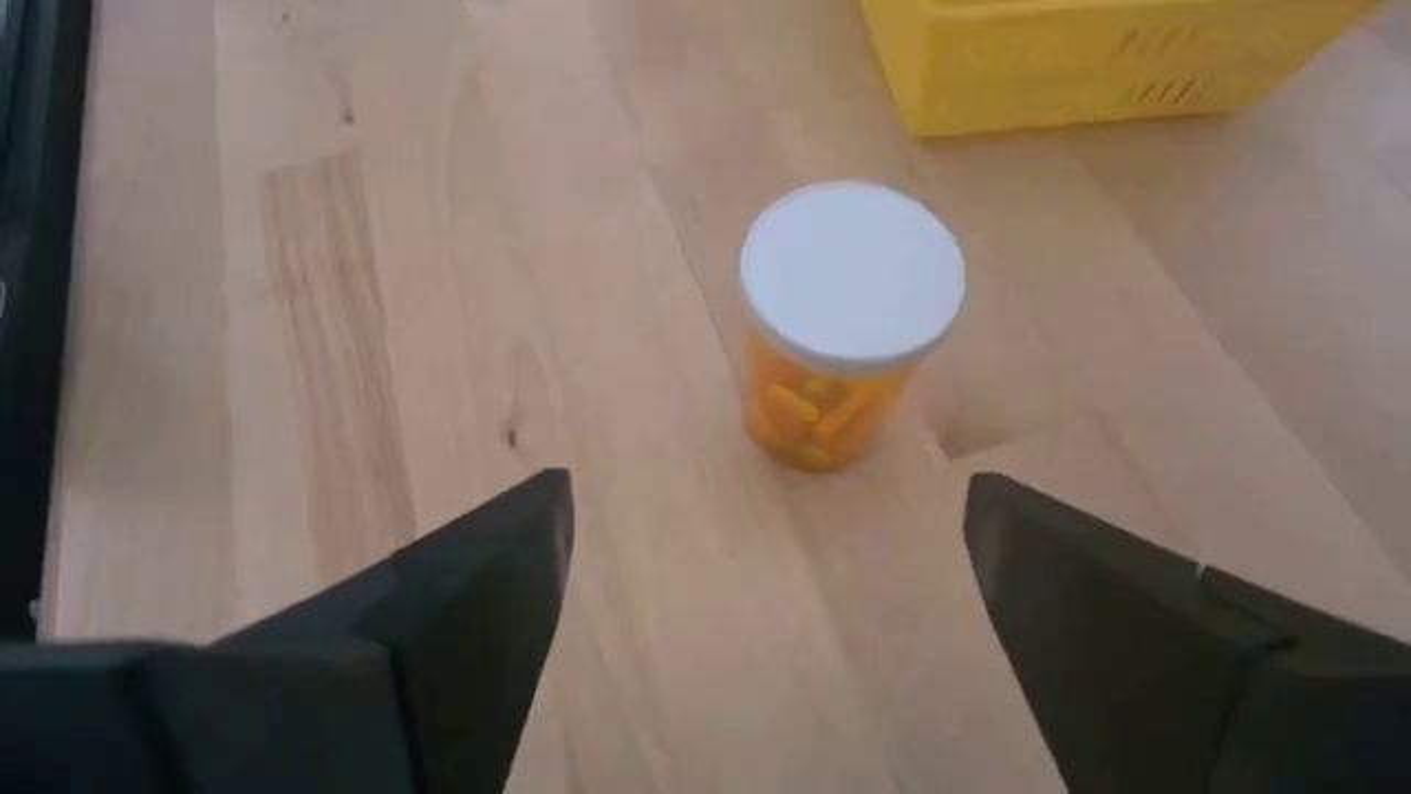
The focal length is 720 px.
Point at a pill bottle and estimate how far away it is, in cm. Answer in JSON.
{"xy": [849, 254], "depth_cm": 14.8}
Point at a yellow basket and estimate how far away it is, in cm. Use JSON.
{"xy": [997, 65], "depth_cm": 21.5}
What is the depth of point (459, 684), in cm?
7.0
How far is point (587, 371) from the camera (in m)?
0.210
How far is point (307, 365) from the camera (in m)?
0.213
